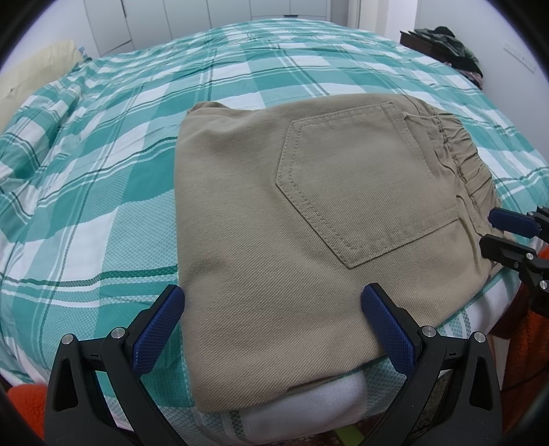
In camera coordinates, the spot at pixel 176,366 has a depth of 9.2 centimetres.
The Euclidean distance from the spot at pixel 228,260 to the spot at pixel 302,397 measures 8.2 centimetres.
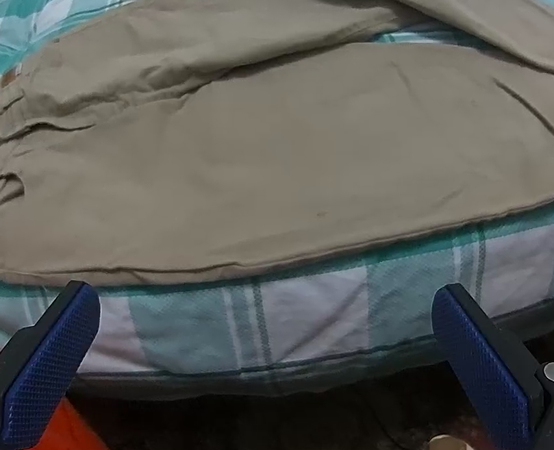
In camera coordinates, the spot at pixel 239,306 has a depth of 28.0 centimetres.
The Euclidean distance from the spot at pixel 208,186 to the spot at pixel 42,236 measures 14.7 centimetres.
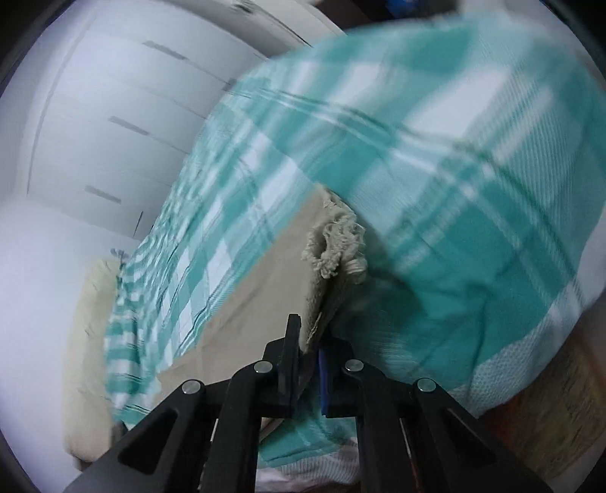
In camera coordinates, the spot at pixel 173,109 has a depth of 151.7 centimetres.
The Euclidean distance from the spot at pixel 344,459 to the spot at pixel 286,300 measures 13.4 centimetres.
